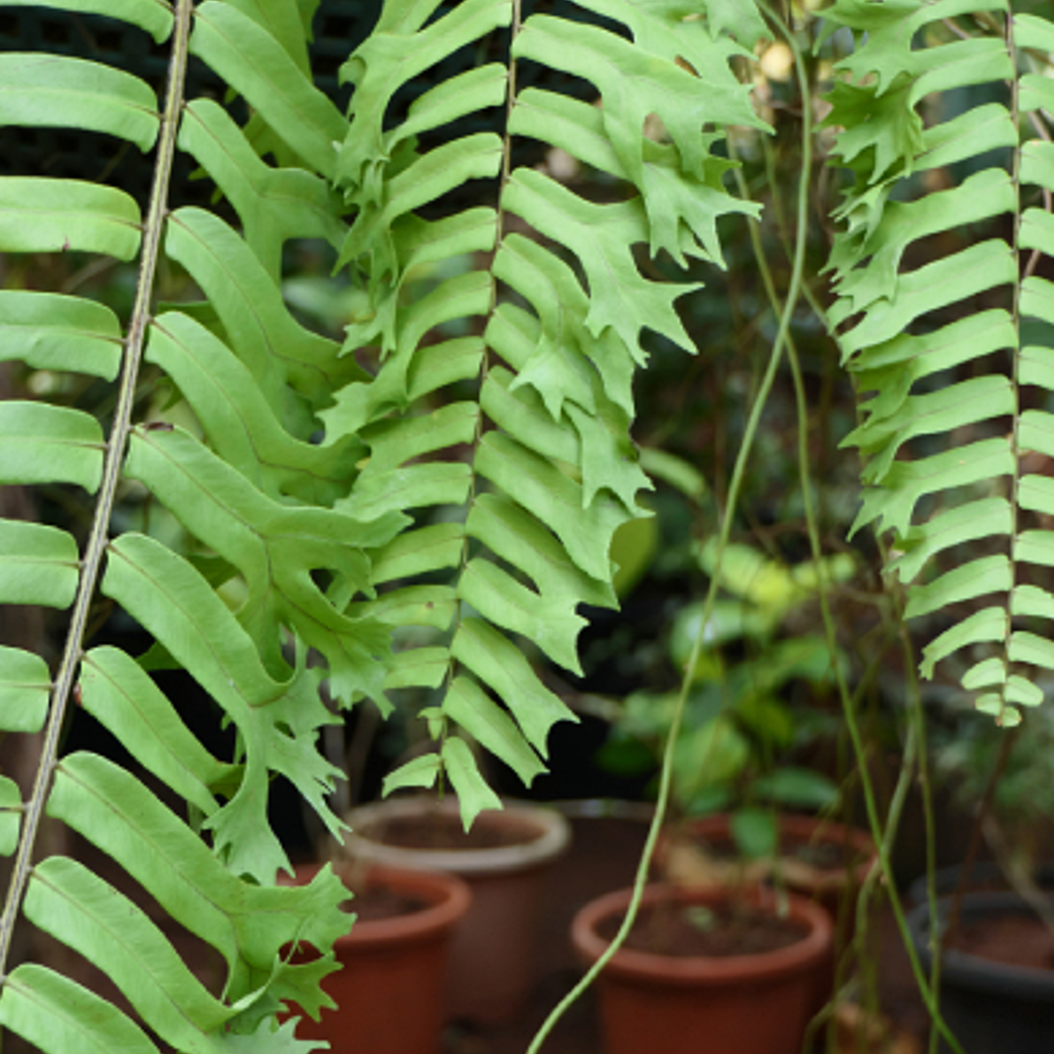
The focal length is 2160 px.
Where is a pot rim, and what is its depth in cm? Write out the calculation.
Location: (703, 963)
Edges: (570, 936), (830, 941)
Apparent span = sqrt((830 - 570)^2 + (941 - 936)^2) = 260 px
Actual span ≈ 19.4 cm
Depth = focal length * actual span / apparent span = 2160 * 19.4 / 260 = 161.2 cm
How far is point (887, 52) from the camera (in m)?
0.842
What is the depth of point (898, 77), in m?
0.845
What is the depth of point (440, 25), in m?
0.846
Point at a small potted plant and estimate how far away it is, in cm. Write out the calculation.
Location: (749, 741)
Edges: (735, 545), (757, 879)
Apparent span = sqrt((757 - 735)^2 + (879 - 545)^2) = 335 px
Actual span ≈ 27.7 cm
Depth = focal length * actual span / apparent span = 2160 * 27.7 / 335 = 178.6 cm
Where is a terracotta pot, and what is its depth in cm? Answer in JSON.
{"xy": [705, 1022], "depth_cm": 162.0}
